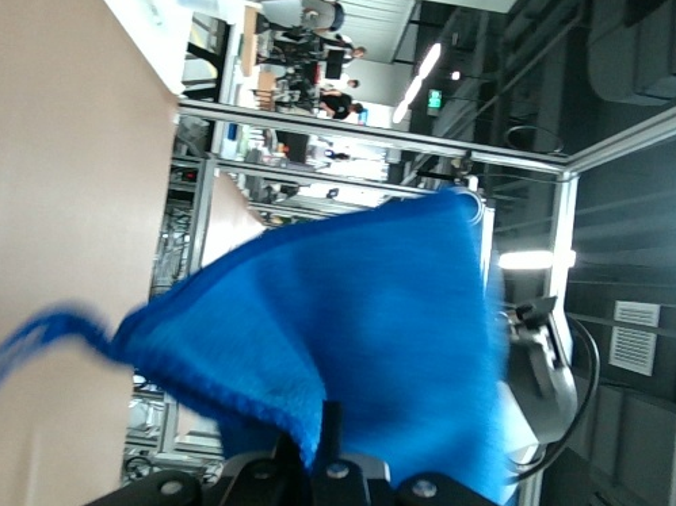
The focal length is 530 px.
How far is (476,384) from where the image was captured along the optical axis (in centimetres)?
18.4

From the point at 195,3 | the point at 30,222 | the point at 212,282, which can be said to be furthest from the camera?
the point at 195,3

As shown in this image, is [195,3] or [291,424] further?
[195,3]

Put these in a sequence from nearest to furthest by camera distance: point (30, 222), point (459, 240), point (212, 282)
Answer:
point (212, 282)
point (459, 240)
point (30, 222)

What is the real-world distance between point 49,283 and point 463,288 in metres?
0.901

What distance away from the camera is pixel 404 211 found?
188mm

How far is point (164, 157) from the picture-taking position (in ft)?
4.818

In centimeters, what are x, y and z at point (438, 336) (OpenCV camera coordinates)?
(3.5, 2.9, 18.4)

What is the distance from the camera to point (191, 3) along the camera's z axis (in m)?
1.349

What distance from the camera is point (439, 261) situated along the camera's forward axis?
0.187 m

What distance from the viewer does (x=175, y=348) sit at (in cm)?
15.2

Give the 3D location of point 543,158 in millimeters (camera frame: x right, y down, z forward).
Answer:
(600, -274, 1517)

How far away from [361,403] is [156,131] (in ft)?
4.390

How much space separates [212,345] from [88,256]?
101.1 centimetres

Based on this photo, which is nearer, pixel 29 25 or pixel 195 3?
pixel 29 25

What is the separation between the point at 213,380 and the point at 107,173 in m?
1.060

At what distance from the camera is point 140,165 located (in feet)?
4.227

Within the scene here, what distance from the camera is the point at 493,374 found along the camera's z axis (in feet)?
0.620

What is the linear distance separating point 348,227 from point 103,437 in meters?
1.329

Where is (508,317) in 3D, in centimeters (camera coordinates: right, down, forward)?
(13.6, 5.1, 41.5)

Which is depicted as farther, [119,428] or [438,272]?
[119,428]

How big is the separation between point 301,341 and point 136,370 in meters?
0.054

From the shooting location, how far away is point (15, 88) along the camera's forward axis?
736 millimetres
